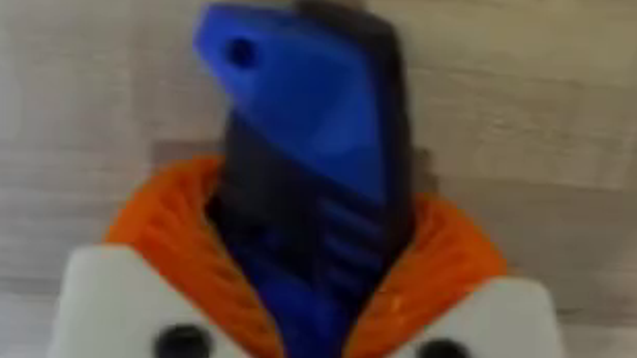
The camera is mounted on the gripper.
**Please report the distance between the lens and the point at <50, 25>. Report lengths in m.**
0.178 metres.

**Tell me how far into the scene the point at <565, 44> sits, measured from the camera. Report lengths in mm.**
192 millimetres.

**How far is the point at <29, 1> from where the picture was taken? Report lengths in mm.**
176 millimetres.

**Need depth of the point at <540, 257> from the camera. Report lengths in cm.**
21.8 centimetres.

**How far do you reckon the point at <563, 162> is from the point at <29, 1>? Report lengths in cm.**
14.3 centimetres.

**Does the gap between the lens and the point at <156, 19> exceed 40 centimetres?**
No.

